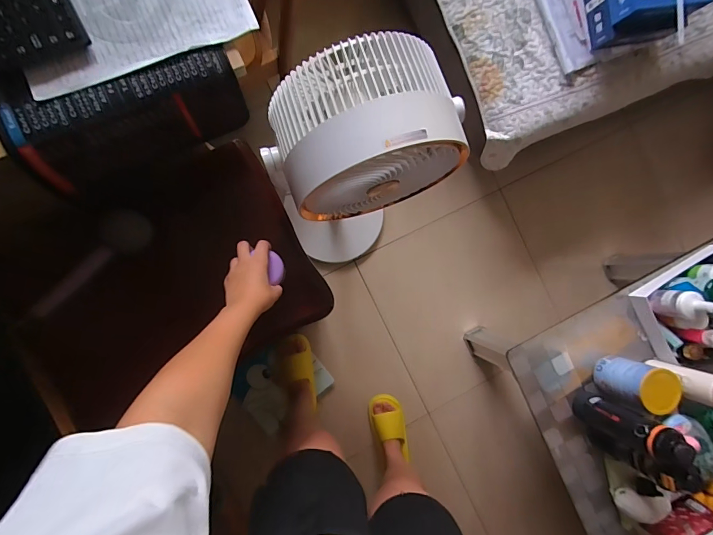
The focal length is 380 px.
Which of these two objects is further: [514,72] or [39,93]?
[514,72]

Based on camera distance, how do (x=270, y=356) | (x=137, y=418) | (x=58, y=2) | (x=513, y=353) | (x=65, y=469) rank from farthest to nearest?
(x=270, y=356) > (x=513, y=353) > (x=58, y=2) > (x=137, y=418) > (x=65, y=469)

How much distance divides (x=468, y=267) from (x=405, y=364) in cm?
41.2

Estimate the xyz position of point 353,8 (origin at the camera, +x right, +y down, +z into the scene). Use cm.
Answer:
(-0.8, -81.7, 118.9)

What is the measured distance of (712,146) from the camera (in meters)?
1.411

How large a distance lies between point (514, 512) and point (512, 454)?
0.209m

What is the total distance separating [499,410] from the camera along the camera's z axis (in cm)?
134.6

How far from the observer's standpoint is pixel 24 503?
0.704 feet

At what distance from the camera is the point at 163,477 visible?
0.243 m

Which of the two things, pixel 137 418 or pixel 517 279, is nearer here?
pixel 137 418

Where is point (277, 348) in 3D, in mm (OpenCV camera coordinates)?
(-259, 265, 1238)

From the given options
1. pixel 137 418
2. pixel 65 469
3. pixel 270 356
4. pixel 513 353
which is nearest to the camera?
pixel 65 469

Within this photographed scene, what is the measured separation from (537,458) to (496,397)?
25.2 centimetres

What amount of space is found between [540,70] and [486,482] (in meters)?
1.326

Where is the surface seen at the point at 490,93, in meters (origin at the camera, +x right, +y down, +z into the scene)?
(0.349, -0.455, 0.982)

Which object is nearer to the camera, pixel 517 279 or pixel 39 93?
pixel 39 93

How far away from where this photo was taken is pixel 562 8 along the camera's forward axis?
0.964 meters

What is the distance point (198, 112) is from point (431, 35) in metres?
0.975

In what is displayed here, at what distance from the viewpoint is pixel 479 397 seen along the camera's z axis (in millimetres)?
1347

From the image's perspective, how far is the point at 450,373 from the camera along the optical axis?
1.344 metres

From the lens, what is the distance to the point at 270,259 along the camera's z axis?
2.033 feet

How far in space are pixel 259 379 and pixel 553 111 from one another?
117.8 cm

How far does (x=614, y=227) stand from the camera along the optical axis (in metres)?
1.490
